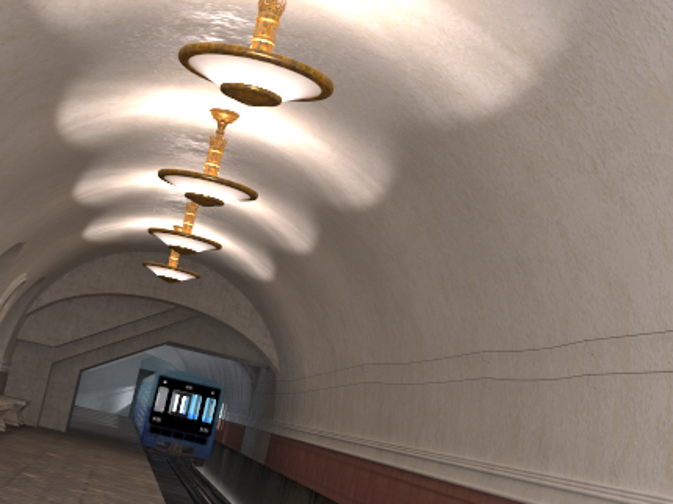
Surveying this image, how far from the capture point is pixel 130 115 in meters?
13.9

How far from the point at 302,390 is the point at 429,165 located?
13.5m

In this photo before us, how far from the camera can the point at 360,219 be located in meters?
14.9

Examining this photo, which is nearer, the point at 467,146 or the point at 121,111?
the point at 467,146

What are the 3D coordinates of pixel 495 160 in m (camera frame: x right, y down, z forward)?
(1.14, -0.66, 10.15)

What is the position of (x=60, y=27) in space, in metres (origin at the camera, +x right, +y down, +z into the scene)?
(-2.01, -1.63, 10.05)

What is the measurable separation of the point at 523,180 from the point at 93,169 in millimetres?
8051

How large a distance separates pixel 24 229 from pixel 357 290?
4.66m

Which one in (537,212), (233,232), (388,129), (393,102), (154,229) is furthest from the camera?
(233,232)

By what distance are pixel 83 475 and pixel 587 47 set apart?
11.1 metres

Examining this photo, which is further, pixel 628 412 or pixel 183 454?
pixel 183 454

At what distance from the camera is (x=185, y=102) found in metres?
13.4

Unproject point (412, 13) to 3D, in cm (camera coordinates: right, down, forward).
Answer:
(48, -153, 899)

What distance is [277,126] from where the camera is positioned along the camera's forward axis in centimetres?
1357

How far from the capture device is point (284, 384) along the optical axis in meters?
27.4

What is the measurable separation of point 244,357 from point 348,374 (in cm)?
1079

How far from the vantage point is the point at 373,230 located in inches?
583

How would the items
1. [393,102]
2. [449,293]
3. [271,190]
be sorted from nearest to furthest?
[393,102] < [449,293] < [271,190]

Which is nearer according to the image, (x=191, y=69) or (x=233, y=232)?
(x=191, y=69)

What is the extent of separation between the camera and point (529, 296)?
10815mm

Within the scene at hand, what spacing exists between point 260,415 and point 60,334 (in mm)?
5564

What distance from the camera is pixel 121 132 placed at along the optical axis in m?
14.7

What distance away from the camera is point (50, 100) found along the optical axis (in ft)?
40.2
